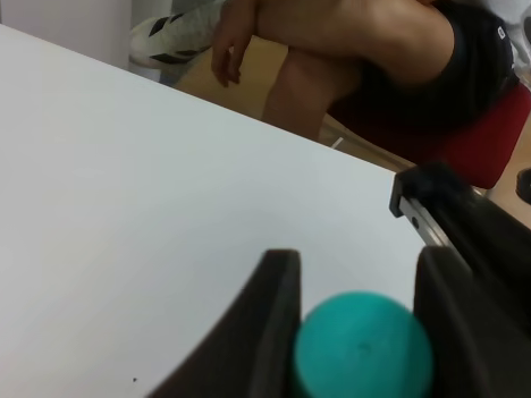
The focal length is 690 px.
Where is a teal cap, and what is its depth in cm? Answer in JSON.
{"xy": [361, 353], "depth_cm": 9.9}
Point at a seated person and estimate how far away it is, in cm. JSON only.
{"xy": [423, 25], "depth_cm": 100.3}
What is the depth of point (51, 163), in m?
0.547
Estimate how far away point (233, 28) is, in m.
1.106
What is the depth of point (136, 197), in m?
0.546
